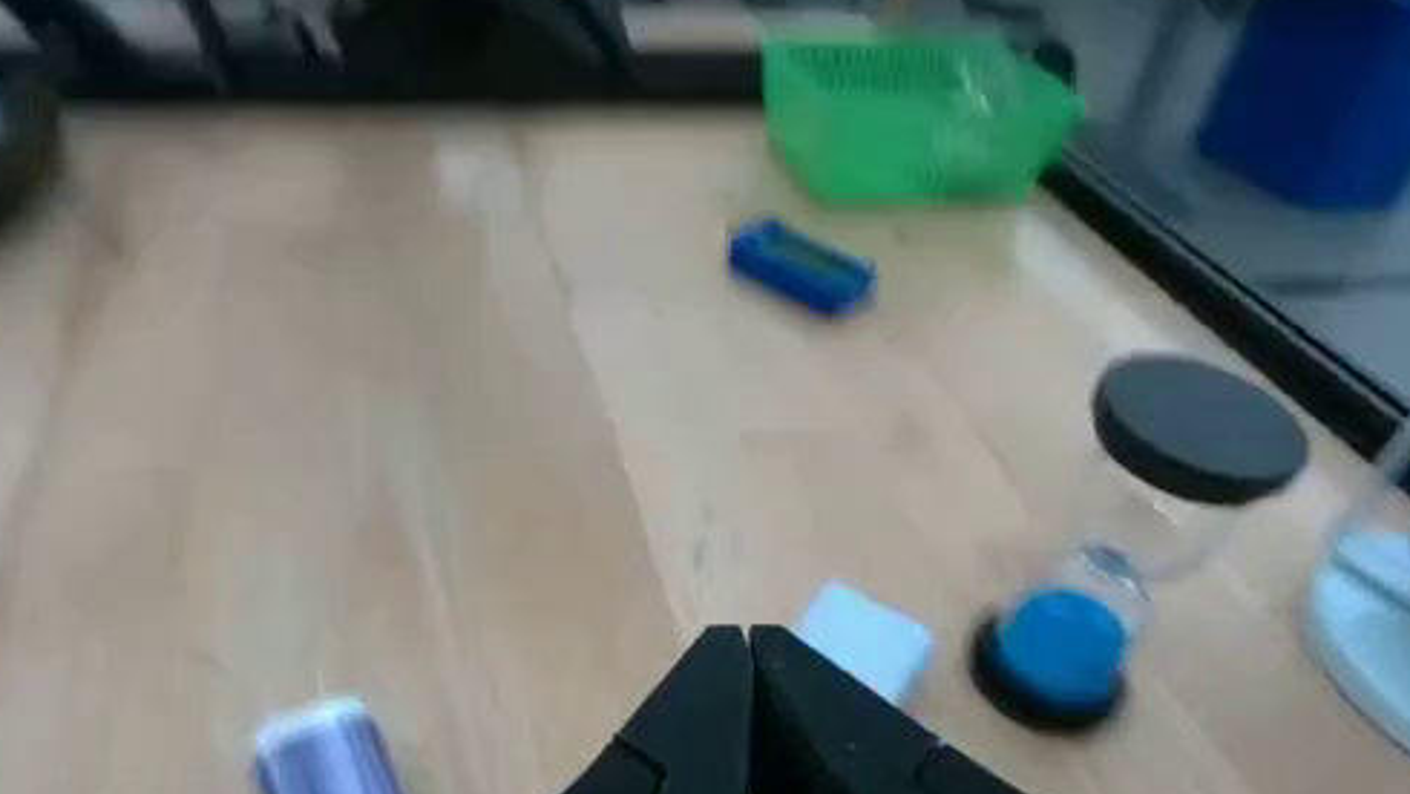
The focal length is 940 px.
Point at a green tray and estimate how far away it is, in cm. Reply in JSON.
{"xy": [919, 119], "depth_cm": 47.2}
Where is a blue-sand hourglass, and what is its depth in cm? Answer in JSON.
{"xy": [1201, 438], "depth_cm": 20.6}
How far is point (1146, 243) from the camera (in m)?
0.474
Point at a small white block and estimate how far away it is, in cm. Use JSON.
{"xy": [881, 645], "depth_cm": 26.2}
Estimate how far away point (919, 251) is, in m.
0.471
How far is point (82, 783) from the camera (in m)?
0.226
